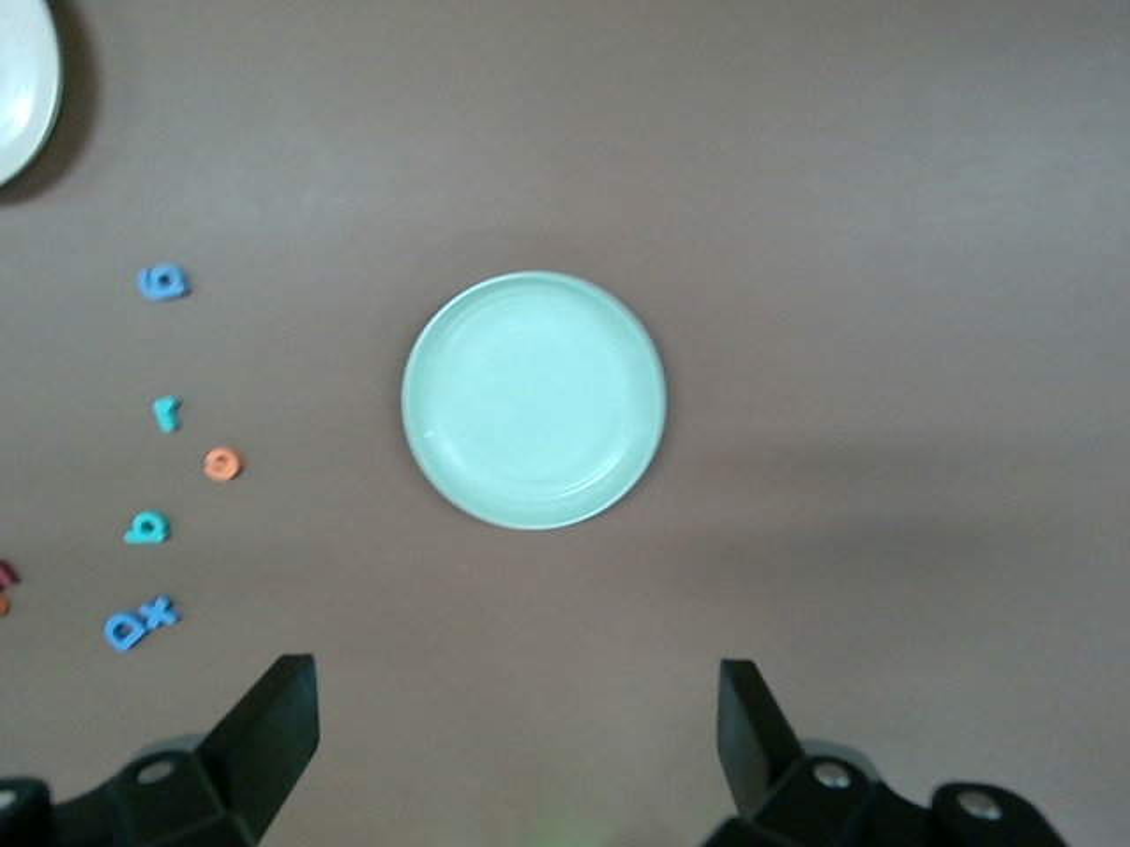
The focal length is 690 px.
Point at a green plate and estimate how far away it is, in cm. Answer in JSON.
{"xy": [535, 392], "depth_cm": 54.2}
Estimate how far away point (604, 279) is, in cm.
52.9
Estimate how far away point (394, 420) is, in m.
0.551
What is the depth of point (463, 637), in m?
0.589
